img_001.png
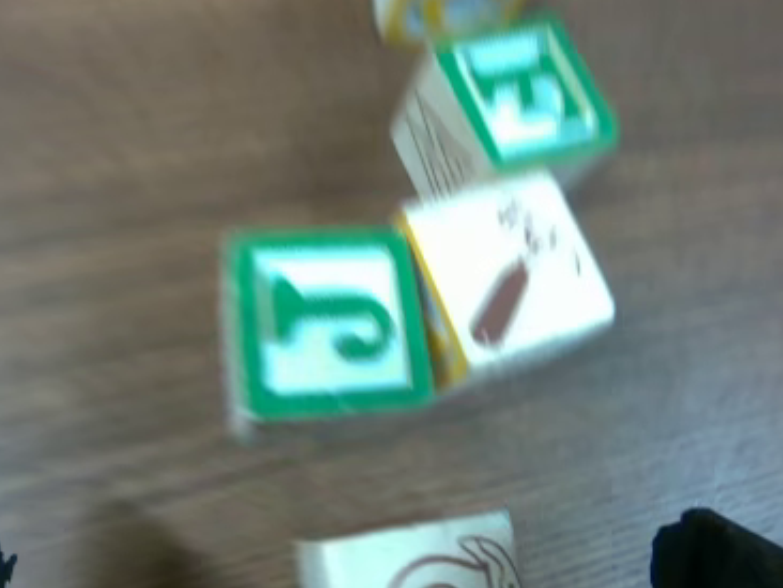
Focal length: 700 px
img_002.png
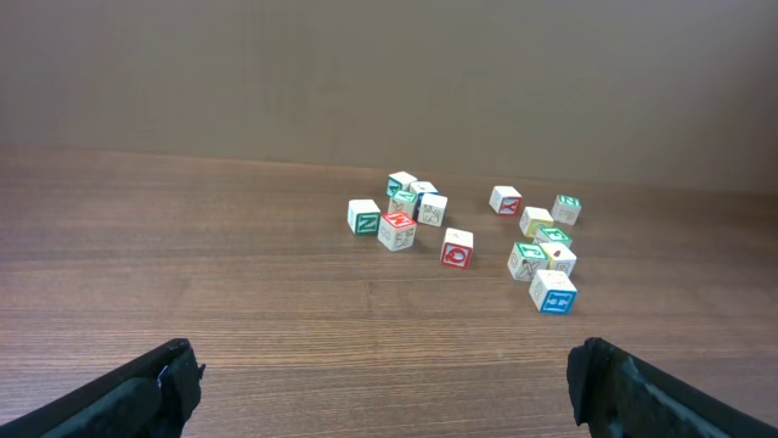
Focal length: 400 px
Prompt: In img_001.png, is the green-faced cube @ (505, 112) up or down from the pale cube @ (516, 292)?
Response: Up

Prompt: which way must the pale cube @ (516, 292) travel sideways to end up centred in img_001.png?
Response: Left

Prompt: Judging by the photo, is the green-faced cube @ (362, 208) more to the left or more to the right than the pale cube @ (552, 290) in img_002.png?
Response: Left

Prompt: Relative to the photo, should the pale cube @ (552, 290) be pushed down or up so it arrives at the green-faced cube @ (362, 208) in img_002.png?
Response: Up

